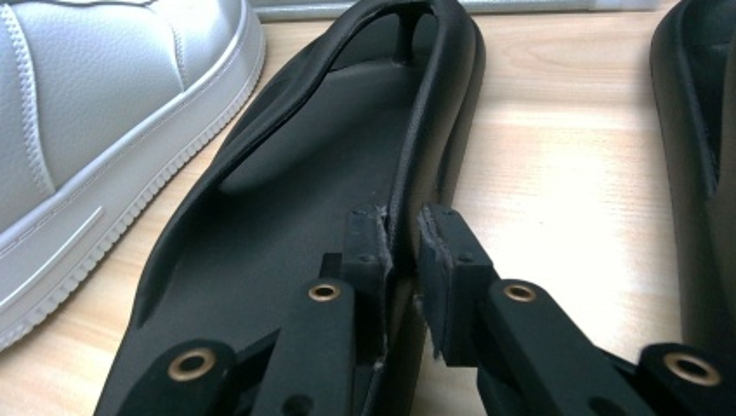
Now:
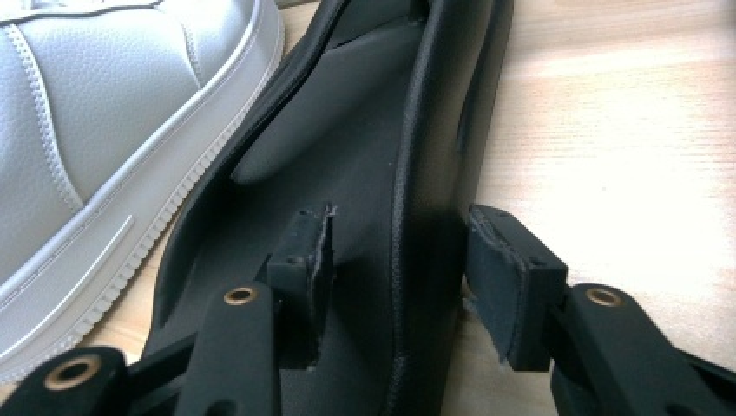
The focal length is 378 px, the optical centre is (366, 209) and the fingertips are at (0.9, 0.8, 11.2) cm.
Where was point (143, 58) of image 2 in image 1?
[132, 54]
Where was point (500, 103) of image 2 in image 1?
[468, 142]
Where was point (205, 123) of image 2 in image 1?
[184, 125]
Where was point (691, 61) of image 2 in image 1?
[609, 128]
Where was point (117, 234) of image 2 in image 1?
[84, 224]
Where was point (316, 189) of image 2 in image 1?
[303, 207]
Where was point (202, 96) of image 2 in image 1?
[184, 97]
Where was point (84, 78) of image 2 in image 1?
[72, 67]
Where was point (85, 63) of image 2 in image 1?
[75, 52]
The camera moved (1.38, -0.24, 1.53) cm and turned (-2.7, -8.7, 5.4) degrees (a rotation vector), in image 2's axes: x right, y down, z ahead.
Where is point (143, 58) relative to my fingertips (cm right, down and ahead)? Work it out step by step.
Match in image 1: (132, 54)
Lens distortion: small
Without the rotation = (132, 54) rotated by (2.7, 8.7, -5.4) degrees = (189, 65)
Parallax in x = 189 - 143 = 46 px
Pixels from centre = 189 - 366 = -177 px
Depth = (focal length * move right - pixels from centre * move ahead) / parallax = (378 * 1.38 - (-177) * 1.53) / 46 = (521.64 - (-270.81)) / 46 = 792.45 / 46 = 17.2 cm
Right of the camera ≈ -10.3 cm
Down from the camera ≈ -7.0 cm
From the fingertips = (right, down, depth) - fingertips = (-10.3, -7.0, 17.2) - (0.9, 0.8, 11.2) = (-11.2, -7.8, 6.0) cm
If I closed now, would that point be between the fingertips? no
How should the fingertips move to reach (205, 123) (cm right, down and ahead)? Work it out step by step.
Match in image 1: (184, 125)
Lens distortion: small
Without the rotation = (184, 125) rotated by (2.7, 8.7, -5.4) degrees = (241, 126)
Parallax in x = 241 - 205 = 36 px
Pixels from centre = 241 - 366 = -125 px
Depth = (focal length * move right - pixels from centre * move ahead) / parallax = (378 * 1.38 - (-125) * 1.53) / 36 = (521.64 - (-191.25)) / 36 = 712.89 / 36 = 19.8 cm
Right of the camera = (x - centre x) * depth / focal length = (205 - 366) * 19.8 / 378 = -8.4 cm
Down from the camera = (y - centre y) * depth / focal length = (123 - 209) * 19.8 / 378 = -4.5 cm
From the fingertips = (right, down, depth) - fingertips = (-8.4, -4.5, 19.8) - (0.9, 0.8, 11.2) = (-9.3, -5.3, 8.6) cm
If I closed now, would that point be between the fingertips? no
